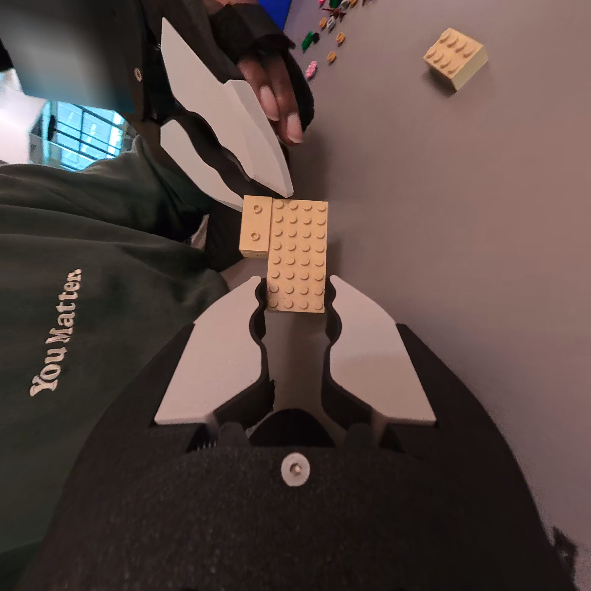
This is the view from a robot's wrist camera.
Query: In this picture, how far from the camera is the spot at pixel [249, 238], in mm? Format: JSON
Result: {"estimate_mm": 138}
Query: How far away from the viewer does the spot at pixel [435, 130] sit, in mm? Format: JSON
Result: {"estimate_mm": 142}
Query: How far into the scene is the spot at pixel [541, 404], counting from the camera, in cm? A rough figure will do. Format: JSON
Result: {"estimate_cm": 9}
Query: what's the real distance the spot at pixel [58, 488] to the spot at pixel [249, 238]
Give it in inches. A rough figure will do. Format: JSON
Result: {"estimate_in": 9}
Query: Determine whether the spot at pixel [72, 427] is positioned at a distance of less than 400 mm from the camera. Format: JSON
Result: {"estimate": true}
